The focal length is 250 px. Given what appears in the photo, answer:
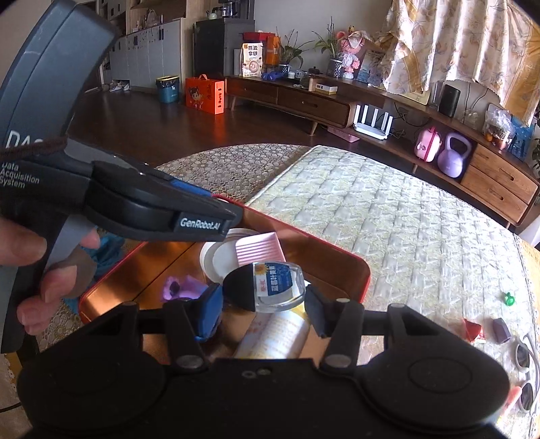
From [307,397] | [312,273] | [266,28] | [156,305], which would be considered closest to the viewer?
[307,397]

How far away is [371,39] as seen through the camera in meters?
1.229

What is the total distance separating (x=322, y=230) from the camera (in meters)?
0.323

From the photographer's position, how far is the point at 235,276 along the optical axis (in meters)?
0.148

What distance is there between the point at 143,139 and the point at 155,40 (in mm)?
1718

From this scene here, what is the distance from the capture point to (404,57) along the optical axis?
1133 millimetres

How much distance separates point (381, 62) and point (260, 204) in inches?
64.41

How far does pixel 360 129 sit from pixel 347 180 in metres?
1.349

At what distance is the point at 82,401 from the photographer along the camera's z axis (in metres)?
0.034

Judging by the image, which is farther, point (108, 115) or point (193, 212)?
point (108, 115)

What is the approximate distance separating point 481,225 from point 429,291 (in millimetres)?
264

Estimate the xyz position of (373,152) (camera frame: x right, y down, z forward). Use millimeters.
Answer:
(764, -550, 1609)

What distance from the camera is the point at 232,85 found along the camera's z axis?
1.910m

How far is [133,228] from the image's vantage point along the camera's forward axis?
8.8 centimetres

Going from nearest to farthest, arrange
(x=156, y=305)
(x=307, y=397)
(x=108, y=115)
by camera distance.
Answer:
(x=307, y=397) → (x=156, y=305) → (x=108, y=115)

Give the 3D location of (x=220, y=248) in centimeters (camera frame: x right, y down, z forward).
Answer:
(-4.5, 1.8, 25.1)

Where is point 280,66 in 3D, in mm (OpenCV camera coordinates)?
(127, -1367, 1772)

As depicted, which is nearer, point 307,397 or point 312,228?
point 307,397

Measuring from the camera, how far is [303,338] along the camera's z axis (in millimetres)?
166

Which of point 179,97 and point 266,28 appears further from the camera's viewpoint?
point 179,97

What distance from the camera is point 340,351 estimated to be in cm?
6.0

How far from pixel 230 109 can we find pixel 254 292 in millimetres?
2280

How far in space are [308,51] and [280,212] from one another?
1948 mm
